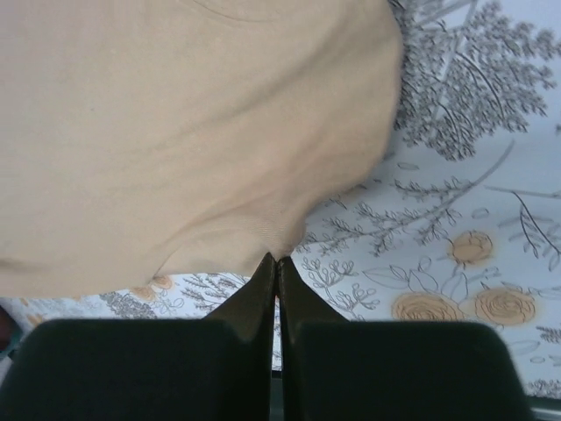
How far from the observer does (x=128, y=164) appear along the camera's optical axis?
234mm

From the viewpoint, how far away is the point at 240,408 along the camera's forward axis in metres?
0.053

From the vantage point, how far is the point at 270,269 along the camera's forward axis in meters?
0.118

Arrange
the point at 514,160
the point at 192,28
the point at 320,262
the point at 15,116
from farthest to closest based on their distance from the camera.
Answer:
the point at 15,116 > the point at 320,262 > the point at 192,28 > the point at 514,160

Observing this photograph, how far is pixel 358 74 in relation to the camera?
0.472 ft

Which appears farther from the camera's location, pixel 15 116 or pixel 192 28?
pixel 15 116

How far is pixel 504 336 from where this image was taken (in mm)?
186

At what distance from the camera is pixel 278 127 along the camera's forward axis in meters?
0.173

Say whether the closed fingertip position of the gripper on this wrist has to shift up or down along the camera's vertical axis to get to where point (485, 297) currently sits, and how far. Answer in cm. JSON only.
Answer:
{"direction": "down", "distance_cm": 2.4}

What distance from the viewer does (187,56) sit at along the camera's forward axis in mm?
172

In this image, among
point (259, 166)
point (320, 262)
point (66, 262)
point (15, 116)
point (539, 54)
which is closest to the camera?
point (539, 54)

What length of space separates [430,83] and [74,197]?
0.282 metres

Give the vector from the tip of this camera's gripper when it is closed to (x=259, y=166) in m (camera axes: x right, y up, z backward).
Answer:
(-0.010, 0.046, -0.040)

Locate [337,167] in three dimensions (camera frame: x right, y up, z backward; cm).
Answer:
(2.7, 2.3, -16.6)

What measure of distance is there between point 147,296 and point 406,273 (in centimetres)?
25.5

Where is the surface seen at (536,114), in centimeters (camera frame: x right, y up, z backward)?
(9.5, 3.7, -12.7)

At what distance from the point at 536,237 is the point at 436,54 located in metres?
0.091

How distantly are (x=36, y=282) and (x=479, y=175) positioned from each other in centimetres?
46.8

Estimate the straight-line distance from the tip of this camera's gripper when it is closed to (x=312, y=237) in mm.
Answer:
61

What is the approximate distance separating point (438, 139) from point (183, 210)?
164 mm

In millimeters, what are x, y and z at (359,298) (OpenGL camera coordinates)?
(50, -53, -217)

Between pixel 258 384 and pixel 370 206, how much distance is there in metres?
0.135

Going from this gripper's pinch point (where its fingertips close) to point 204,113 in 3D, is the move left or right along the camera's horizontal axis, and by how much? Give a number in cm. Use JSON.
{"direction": "left", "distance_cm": 3.9}

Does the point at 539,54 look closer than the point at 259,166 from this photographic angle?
Yes

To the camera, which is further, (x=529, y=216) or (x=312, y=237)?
(x=312, y=237)

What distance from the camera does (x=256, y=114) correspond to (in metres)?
0.173

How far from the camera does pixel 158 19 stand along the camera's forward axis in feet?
0.552
